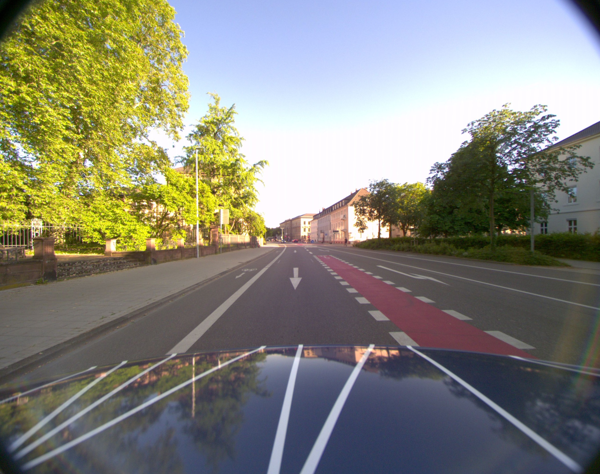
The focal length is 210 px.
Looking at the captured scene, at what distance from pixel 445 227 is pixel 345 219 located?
36.6m

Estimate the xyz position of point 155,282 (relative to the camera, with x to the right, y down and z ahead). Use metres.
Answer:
(-5.44, 1.62, 7.88)

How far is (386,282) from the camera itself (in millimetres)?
7827

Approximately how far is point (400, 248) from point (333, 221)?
5107 cm

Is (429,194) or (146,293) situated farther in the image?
(429,194)

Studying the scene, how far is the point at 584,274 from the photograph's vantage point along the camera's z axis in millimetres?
9646

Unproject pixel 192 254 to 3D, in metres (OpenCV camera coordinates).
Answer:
(-8.33, 1.13, 16.10)

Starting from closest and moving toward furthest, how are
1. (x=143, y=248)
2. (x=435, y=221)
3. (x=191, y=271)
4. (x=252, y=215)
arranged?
(x=191, y=271) < (x=143, y=248) < (x=435, y=221) < (x=252, y=215)

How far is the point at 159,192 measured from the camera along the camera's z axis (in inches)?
571

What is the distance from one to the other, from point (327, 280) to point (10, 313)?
27.0ft

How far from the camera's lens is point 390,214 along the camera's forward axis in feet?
89.7

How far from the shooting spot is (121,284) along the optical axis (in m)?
7.44

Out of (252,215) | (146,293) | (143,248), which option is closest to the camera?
(146,293)

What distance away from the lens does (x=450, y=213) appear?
2949 centimetres

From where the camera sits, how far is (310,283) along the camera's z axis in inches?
307

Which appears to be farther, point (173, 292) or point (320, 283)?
point (320, 283)

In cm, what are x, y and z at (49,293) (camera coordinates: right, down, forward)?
(-727, 157, 608)

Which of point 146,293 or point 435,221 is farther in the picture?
point 435,221

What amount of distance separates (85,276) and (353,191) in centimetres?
7104

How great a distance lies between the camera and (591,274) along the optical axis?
31.2 ft

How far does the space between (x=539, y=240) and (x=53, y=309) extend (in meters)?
25.9

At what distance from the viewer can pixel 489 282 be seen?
7685 mm

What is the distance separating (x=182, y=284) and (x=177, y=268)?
14.8ft
